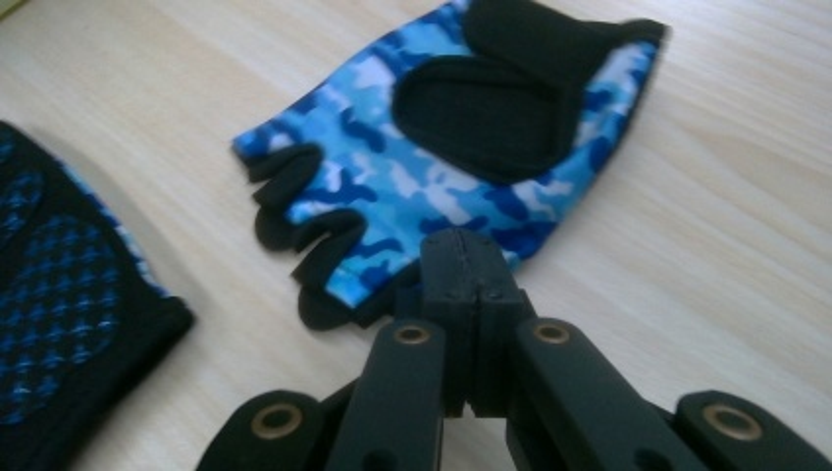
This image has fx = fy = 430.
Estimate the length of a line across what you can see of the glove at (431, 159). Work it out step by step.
True size ≈ 13.6 cm
Opposite edges: (265, 246), (659, 42)
Apparent size = √((659 − 265)² + (246 − 42)²) = 444 px
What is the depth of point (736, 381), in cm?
10.6
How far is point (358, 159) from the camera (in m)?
0.129
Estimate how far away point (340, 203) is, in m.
0.109
